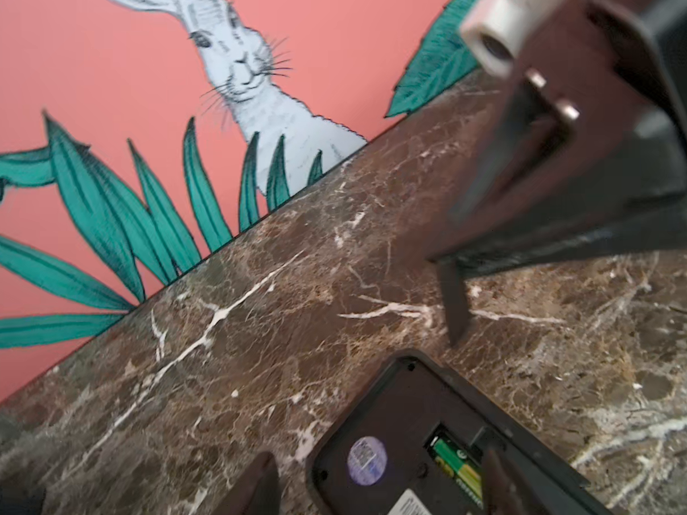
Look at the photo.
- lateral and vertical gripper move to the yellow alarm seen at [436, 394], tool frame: right: 0.03 metres, down: 0.08 metres
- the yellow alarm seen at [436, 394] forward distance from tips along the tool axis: 0.10 metres
